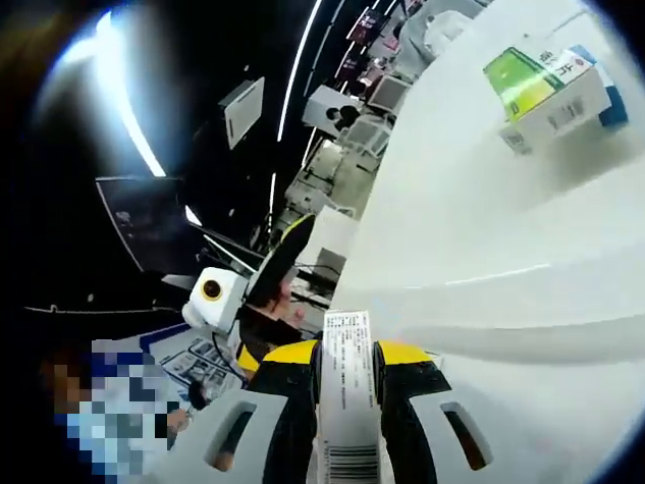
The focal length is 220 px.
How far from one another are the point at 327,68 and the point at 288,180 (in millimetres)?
2947

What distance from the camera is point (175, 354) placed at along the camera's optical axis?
2.116 m

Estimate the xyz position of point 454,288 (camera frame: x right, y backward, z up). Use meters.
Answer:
(0.135, -0.188, -0.048)

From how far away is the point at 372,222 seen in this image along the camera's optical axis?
1.816 feet

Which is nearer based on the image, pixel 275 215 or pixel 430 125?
pixel 430 125

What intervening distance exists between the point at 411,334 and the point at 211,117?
319.4 centimetres

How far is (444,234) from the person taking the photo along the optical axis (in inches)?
9.60

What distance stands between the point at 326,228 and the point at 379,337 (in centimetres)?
185.2

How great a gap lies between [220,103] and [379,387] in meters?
3.298

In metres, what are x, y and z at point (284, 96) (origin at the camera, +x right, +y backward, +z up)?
(-0.833, -3.610, 2.928)

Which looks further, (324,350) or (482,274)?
(482,274)

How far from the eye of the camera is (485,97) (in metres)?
0.228

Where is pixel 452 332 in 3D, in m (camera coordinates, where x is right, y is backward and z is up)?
(0.121, -0.164, -0.086)

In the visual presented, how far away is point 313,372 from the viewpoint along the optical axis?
0.079 meters

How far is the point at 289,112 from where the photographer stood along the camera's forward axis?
161.44 inches

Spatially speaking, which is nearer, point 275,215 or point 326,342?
point 326,342

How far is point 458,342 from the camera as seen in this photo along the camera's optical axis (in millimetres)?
152

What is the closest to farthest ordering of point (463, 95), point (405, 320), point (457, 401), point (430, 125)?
point (457, 401) → point (405, 320) → point (463, 95) → point (430, 125)

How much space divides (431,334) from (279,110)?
15.516 ft

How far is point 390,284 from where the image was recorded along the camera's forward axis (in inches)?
12.83

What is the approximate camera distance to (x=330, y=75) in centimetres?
383.7

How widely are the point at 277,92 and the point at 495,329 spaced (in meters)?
4.447

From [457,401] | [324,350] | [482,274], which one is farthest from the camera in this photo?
[482,274]
